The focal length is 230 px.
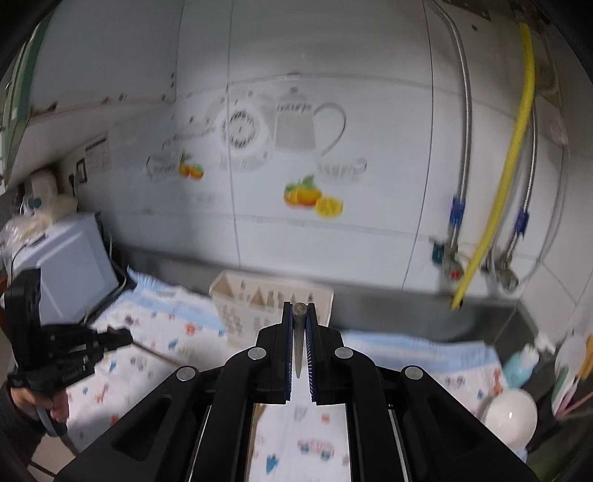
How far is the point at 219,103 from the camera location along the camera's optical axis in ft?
1.047

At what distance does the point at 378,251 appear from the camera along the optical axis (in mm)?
380

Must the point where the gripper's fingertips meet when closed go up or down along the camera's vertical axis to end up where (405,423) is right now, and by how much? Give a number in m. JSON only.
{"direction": "down", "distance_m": 0.018}

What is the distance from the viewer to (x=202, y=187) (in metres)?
0.407

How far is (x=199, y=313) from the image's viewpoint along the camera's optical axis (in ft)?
1.588

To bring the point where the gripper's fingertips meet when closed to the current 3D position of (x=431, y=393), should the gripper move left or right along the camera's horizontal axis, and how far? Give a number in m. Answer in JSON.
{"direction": "right", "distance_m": 0.042}

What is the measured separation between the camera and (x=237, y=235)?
439mm

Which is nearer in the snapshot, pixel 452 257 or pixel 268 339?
pixel 268 339

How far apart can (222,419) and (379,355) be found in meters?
0.419

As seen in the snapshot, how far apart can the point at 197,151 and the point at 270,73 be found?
0.196 m

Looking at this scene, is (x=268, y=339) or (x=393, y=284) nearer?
(x=268, y=339)

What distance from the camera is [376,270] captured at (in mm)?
399

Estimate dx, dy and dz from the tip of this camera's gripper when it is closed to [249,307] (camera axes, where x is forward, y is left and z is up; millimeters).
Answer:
(199, 70, -46)

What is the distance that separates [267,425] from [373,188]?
406 mm

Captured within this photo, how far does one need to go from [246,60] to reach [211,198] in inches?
10.52

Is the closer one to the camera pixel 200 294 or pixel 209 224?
pixel 209 224

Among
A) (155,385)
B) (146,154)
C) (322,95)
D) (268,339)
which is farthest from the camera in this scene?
(146,154)

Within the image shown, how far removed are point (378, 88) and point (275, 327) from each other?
341 millimetres

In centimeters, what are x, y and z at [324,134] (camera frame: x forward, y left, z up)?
(31.2, -4.3, 17.8)

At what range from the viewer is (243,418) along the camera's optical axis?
0.052 metres

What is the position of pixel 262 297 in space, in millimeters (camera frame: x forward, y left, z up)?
(397, 58, -80)

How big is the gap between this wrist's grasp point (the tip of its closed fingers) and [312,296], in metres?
0.239

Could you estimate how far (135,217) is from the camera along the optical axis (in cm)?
49.9

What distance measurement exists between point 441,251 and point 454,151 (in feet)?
0.552

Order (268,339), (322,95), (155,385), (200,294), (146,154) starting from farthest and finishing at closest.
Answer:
(200,294) > (146,154) > (155,385) > (322,95) > (268,339)

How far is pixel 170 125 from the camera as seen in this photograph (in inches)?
13.99

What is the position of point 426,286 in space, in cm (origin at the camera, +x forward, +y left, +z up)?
(38.5, -25.1, -6.6)
